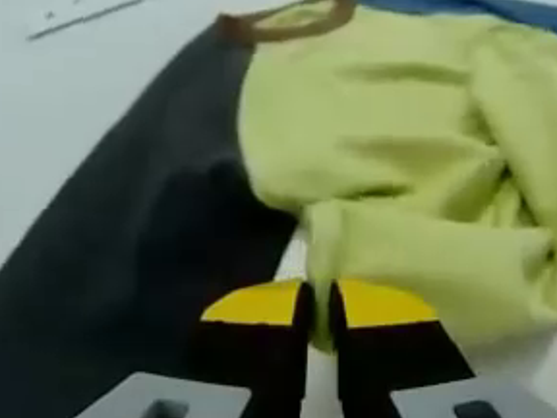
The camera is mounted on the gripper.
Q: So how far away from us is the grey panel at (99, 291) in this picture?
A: 17.9 cm
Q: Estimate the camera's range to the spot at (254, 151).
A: 22.7 cm
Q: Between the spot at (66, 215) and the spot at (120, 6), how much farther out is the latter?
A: 14.5 cm
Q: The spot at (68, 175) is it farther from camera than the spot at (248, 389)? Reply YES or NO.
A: YES
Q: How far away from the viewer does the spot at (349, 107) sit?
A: 25.4 cm
